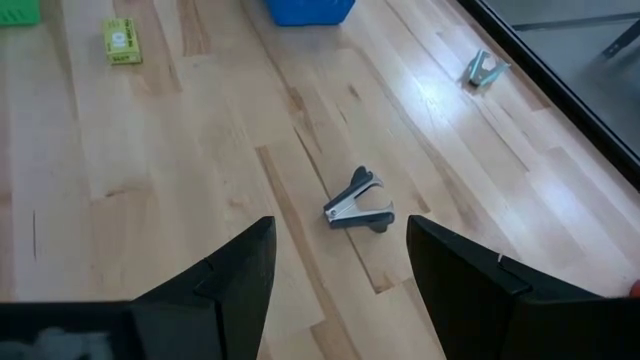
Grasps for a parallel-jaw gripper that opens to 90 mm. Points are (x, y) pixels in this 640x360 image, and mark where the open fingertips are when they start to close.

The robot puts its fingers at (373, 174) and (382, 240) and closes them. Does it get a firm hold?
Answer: Yes

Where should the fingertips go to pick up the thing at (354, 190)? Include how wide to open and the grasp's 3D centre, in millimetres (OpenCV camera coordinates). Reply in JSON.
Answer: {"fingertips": [[308, 192], [403, 218]], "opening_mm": 85, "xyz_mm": [33, 22, 278]}

